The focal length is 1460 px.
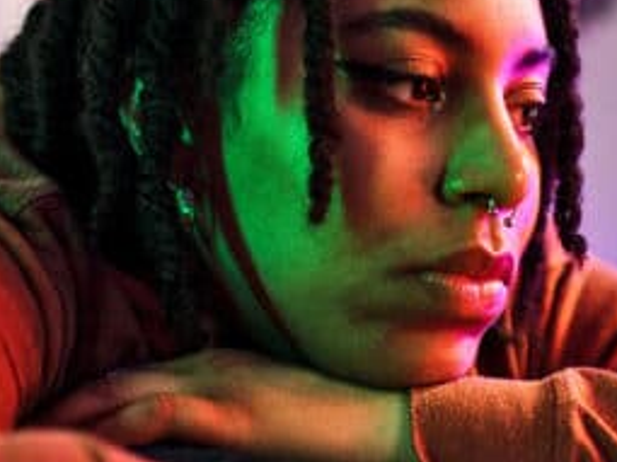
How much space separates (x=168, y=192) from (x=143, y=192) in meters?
0.02

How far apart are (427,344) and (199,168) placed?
0.19 metres

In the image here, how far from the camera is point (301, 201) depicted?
2.86 ft

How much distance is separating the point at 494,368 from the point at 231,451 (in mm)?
268

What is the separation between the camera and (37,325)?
807mm

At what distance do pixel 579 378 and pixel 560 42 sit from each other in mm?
329

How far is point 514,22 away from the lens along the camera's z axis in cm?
91

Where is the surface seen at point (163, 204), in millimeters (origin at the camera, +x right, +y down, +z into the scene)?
(-91, -17, 919)

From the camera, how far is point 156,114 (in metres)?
0.90

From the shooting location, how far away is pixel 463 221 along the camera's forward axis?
863 mm

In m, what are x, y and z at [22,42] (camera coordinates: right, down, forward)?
(-0.20, -0.13, 1.03)

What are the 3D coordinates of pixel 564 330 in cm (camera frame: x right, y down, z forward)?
(19, 7, 105)

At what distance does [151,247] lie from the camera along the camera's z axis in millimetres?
931

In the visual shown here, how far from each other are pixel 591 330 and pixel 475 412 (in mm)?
274

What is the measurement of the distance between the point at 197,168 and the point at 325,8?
14 centimetres

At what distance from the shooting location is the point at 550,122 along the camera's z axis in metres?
1.05

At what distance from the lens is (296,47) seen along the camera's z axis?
0.88 m

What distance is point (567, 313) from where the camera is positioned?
41.7 inches
